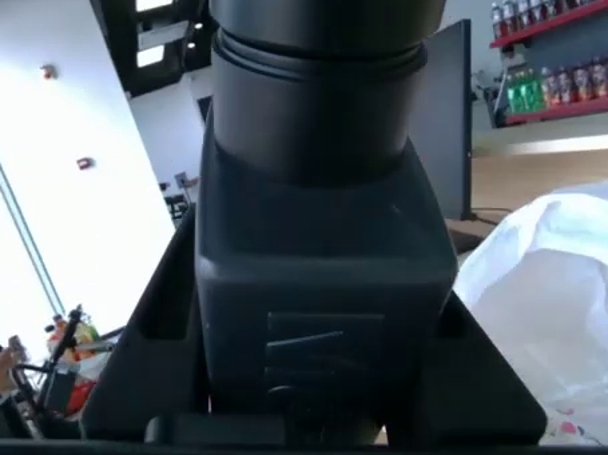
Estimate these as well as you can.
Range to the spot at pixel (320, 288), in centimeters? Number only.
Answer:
5.9
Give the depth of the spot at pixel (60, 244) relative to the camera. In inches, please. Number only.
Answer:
113.1
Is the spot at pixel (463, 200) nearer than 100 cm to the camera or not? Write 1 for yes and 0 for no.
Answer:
1
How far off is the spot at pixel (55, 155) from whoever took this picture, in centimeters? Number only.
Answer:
281.2
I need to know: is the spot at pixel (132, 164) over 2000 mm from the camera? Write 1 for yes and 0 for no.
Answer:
1
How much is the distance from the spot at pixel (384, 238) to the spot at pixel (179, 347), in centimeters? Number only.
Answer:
3.9
